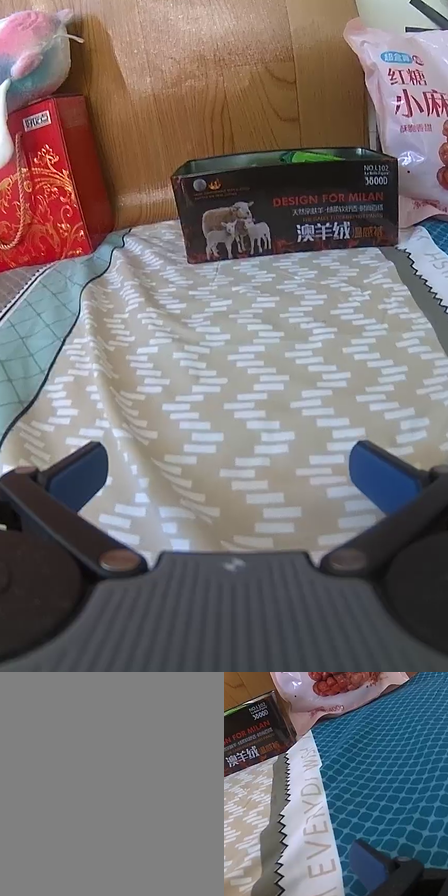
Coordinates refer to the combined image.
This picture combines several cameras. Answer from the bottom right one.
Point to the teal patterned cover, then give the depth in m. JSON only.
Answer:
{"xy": [442, 781], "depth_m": 0.200}

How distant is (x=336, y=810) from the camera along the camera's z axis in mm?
219

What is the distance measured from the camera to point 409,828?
177 mm

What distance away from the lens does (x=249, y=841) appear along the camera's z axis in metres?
0.222

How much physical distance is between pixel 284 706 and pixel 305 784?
19.4cm

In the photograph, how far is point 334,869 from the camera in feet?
0.571

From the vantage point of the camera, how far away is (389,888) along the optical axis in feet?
0.253

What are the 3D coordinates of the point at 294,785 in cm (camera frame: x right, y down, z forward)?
(-4.3, 0.1, 28.2)

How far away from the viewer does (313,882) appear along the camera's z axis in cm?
16.9

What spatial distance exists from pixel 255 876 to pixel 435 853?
4.82 inches

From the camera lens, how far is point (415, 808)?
0.630ft

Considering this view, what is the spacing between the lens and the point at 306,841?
19.6 centimetres

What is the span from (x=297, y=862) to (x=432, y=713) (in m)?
0.228

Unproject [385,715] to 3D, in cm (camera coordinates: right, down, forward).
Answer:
(6.8, -8.9, 35.2)

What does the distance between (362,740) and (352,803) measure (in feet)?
0.358

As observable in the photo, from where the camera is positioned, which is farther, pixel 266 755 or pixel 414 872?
pixel 266 755

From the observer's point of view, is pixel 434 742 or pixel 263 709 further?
pixel 263 709

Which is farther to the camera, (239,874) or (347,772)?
(347,772)
